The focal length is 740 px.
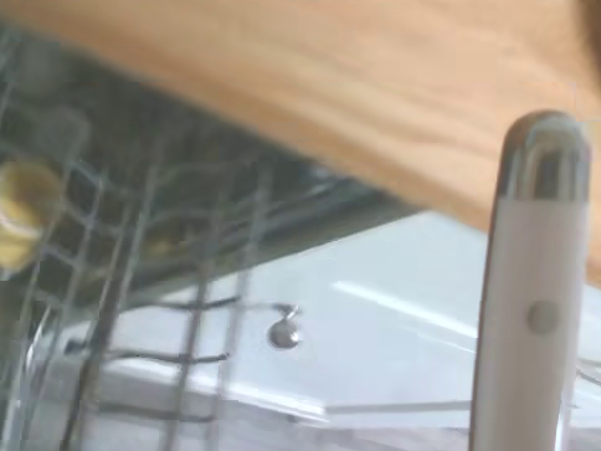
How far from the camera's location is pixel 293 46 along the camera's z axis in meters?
0.322

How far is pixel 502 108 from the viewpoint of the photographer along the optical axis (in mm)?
385

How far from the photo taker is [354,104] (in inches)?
13.10

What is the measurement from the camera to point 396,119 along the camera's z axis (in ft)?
1.127

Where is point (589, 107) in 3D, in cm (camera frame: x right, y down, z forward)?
(16.6, -6.8, 42.9)

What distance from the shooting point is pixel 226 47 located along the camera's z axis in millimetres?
306

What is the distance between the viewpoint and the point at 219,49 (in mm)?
304

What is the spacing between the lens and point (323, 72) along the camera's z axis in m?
0.327

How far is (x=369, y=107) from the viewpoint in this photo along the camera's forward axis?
0.337 metres

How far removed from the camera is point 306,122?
33.0 cm
